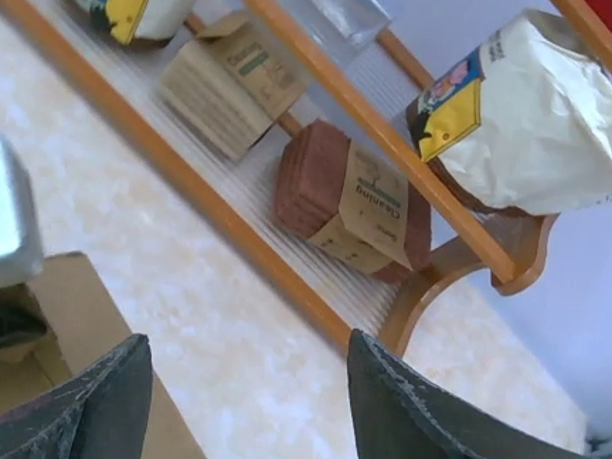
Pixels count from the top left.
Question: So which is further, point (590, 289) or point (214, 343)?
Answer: Point (590, 289)

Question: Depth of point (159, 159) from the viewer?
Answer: Around 45.6 centimeters

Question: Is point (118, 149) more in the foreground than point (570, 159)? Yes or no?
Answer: No

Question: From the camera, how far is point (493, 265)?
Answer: Around 43.5 centimeters

